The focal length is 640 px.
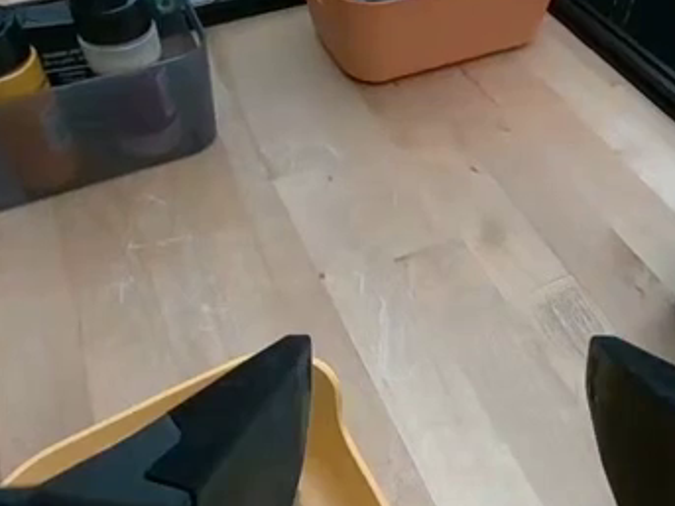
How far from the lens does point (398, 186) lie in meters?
0.438

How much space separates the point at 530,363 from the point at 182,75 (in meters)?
0.281

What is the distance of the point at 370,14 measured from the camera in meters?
0.450

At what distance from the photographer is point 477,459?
31.5cm

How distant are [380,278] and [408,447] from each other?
0.108m

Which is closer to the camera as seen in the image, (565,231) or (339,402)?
(339,402)

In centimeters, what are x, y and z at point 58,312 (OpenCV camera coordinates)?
(-16.2, 3.4, 38.7)

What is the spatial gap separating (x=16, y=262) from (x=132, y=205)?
77 millimetres

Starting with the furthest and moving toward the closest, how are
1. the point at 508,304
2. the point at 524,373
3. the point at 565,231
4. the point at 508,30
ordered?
1. the point at 508,30
2. the point at 565,231
3. the point at 508,304
4. the point at 524,373

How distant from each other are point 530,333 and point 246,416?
30.8 centimetres

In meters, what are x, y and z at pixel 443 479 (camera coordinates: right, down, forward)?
(0.052, 0.111, 0.309)

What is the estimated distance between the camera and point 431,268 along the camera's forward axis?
392mm

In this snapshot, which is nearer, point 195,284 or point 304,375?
point 304,375

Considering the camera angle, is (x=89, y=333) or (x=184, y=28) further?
(x=184, y=28)

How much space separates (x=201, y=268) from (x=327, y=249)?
0.078 metres

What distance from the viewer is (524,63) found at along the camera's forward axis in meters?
0.522

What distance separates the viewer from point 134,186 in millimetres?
450

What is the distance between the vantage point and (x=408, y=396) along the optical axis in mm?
339

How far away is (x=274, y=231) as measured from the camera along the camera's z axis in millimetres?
417

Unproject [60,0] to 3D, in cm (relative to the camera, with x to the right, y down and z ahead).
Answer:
(-18.4, -16.8, 43.8)

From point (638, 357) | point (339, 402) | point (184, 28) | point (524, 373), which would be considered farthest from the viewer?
point (184, 28)

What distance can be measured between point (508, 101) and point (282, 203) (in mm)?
200

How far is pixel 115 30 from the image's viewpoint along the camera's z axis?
0.391 meters
